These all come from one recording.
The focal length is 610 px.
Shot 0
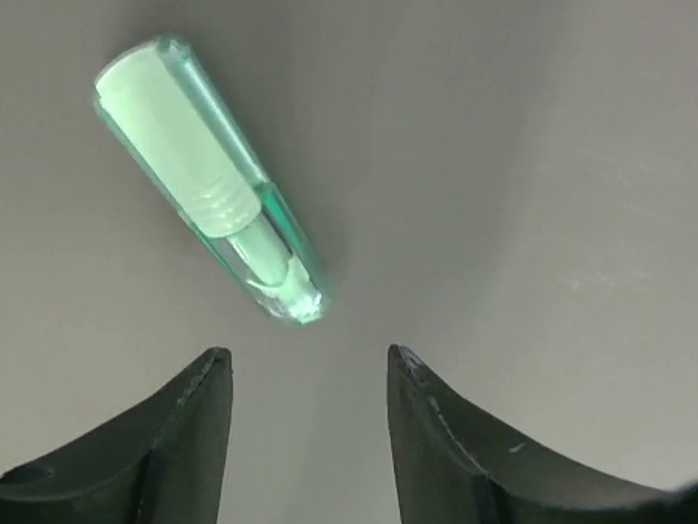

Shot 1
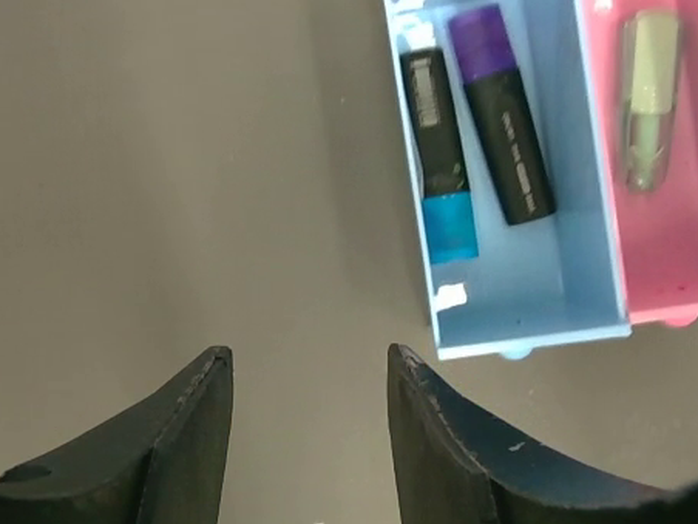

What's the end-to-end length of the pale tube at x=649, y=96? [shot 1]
3.3 inches
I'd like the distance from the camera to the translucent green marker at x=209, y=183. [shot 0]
5.9 inches
